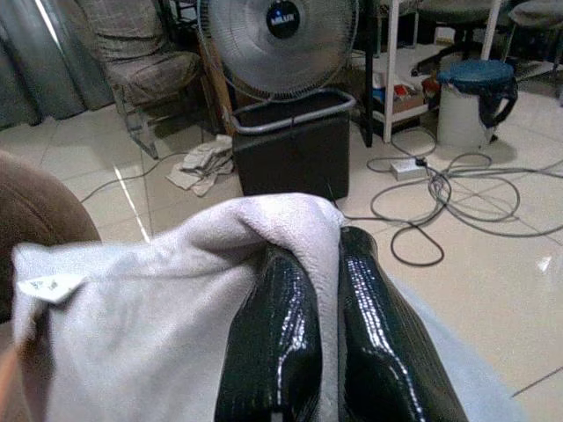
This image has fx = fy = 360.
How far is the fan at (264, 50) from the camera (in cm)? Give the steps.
Real span ~ 41.8 cm
Opposite edges: (205, 50), (350, 50)
Apparent span = 350 - 205 = 145 px
Distance from the camera = focal length * real span / apparent span = 360 * 41.8 / 145 = 103.8 cm
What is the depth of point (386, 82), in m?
1.371
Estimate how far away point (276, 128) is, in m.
1.049
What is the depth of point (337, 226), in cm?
8.4
